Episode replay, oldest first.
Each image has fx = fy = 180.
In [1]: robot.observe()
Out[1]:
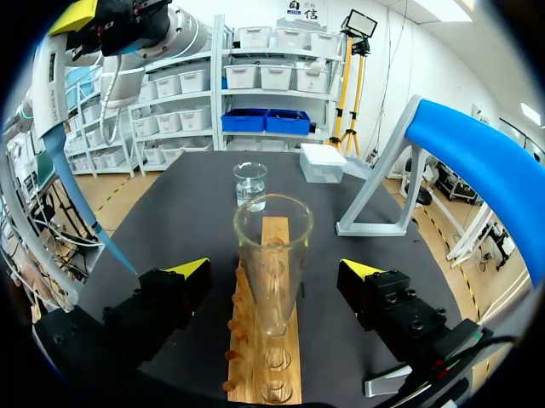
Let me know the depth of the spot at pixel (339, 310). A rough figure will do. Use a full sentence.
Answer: The spot at pixel (339, 310) is at a depth of 0.2 m.
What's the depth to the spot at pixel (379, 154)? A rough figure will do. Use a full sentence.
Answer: Seen from the camera, the spot at pixel (379, 154) lies at a depth of 2.3 m.
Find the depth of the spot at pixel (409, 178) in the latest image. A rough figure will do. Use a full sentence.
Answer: From where the picture was taken, the spot at pixel (409, 178) in the latest image is about 1.7 m away.
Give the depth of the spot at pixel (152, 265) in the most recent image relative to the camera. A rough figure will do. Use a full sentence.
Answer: Relative to the camera, the spot at pixel (152, 265) in the most recent image sits at a depth of 0.2 m.
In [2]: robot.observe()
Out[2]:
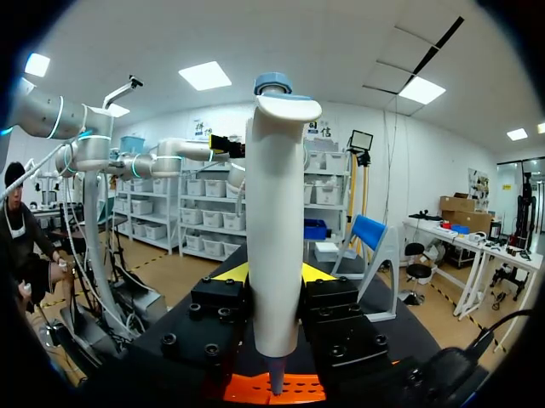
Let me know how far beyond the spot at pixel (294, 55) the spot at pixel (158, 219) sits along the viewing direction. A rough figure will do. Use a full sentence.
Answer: Compared with the spot at pixel (294, 55), the spot at pixel (158, 219) is farther from the lens by 0.9 m.
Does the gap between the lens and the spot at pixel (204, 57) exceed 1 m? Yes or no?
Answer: Yes
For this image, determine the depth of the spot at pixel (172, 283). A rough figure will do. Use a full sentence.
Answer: The spot at pixel (172, 283) has a depth from the camera of 1.6 m.
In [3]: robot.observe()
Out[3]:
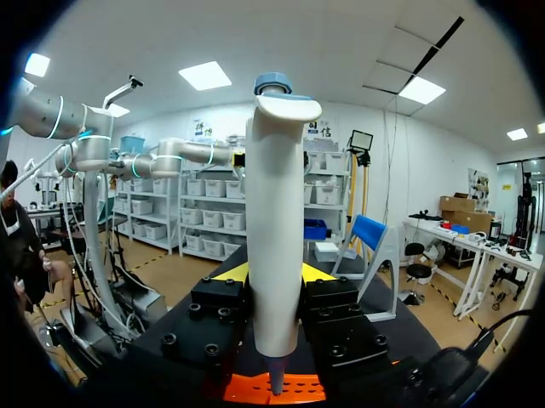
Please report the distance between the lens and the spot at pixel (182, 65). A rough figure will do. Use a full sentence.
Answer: The distance between the lens and the spot at pixel (182, 65) is 1.6 m.
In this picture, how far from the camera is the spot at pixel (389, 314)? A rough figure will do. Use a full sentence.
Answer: The depth of the spot at pixel (389, 314) is 0.3 m.
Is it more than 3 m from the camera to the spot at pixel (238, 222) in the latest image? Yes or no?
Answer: No
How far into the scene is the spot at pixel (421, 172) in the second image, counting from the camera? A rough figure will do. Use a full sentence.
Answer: The camera's distance to the spot at pixel (421, 172) in the second image comes out to 2.4 m.
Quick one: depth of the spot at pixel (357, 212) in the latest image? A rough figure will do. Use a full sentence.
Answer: The spot at pixel (357, 212) in the latest image has a depth from the camera of 2.5 m.
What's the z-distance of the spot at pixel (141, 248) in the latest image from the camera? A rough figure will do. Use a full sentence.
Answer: The estimated depth of the spot at pixel (141, 248) in the latest image from the camera is 2.4 m.
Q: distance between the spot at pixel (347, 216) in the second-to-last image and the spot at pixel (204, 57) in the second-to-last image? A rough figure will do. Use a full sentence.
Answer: The spot at pixel (347, 216) in the second-to-last image and the spot at pixel (204, 57) in the second-to-last image sit about 2.6 m from each other.
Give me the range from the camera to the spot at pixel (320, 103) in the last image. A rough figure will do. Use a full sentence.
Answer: The spot at pixel (320, 103) in the last image lies at roughly 2.6 m from the camera.
